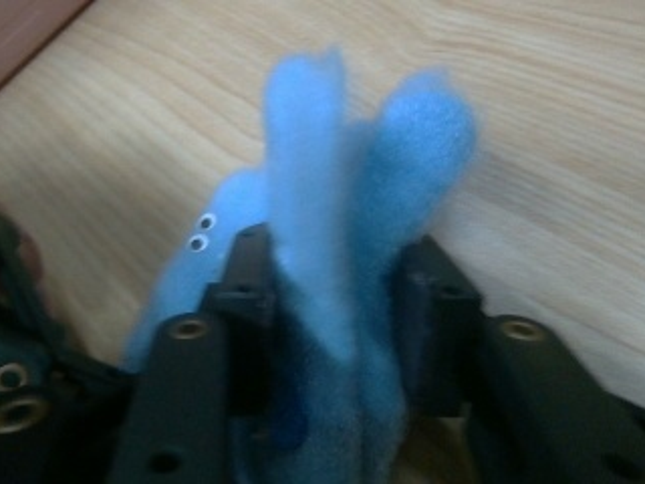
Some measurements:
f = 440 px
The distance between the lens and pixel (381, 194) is 9.4 cm.
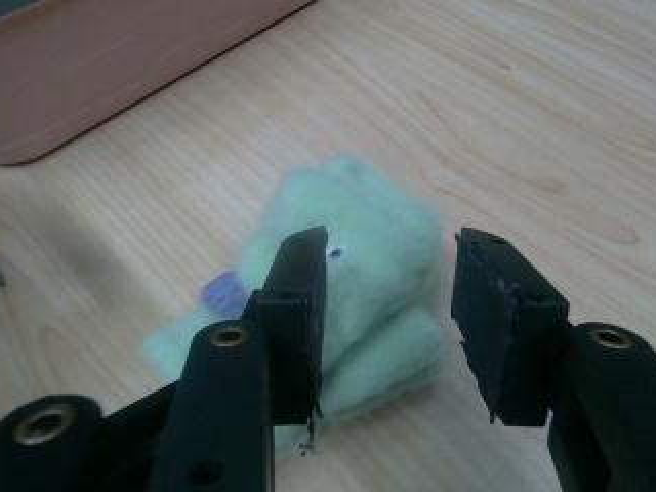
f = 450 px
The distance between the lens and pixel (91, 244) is 21.6 cm.
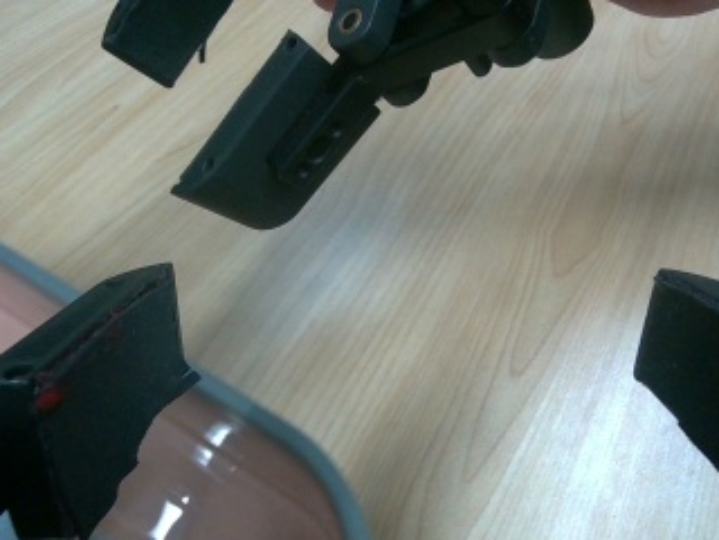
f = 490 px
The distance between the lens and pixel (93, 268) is 24.4 cm.
